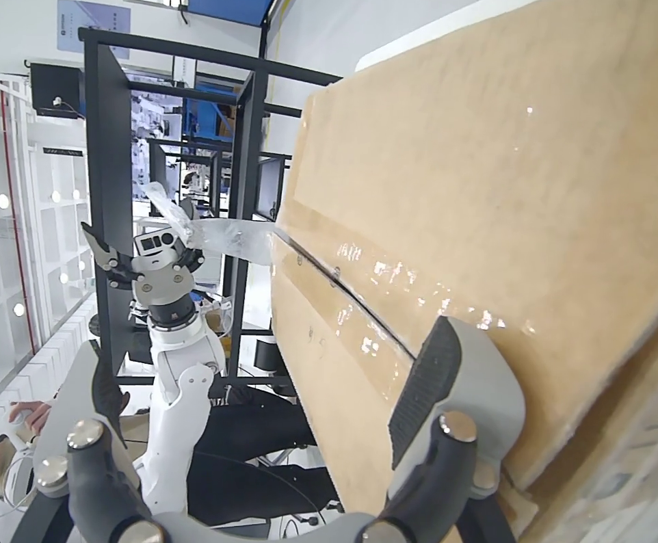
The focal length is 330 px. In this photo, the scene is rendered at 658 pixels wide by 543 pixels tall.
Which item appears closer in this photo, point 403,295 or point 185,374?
point 403,295

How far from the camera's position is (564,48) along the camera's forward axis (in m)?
0.096

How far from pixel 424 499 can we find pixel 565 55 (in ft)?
0.377

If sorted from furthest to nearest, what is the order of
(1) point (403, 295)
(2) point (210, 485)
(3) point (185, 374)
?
(2) point (210, 485), (3) point (185, 374), (1) point (403, 295)

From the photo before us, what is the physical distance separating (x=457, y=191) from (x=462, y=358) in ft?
0.188

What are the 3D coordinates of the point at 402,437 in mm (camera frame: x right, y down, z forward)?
(18, 41, 82)

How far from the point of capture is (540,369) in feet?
0.261

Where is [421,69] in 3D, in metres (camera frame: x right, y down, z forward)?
(0.037, -0.080, 0.140)

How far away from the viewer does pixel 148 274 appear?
367 millimetres

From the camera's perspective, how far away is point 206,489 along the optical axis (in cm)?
79.5

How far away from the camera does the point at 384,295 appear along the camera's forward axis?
0.487 ft

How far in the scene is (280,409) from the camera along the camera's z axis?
0.989 m

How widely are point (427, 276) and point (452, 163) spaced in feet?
0.128

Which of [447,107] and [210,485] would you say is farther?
[210,485]

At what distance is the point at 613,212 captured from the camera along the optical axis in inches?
2.89

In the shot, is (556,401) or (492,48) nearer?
(556,401)

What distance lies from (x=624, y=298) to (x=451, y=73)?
0.310 ft

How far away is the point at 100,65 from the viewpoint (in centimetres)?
60.1

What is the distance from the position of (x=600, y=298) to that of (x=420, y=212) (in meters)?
0.069

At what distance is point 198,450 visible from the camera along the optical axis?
850 mm

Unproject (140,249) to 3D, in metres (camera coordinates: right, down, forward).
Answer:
(-0.234, -0.028, 0.389)

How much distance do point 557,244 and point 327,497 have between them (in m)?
1.042

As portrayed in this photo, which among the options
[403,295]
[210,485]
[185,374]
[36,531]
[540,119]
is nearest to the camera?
[36,531]
